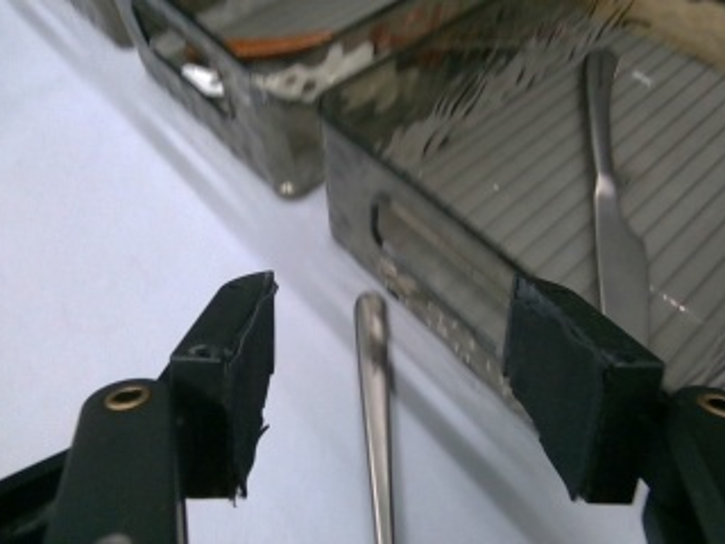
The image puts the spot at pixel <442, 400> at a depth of 19.0cm.
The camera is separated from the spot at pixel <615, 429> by 7.2cm.
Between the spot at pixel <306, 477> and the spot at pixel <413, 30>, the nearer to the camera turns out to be the spot at pixel <306, 477>.
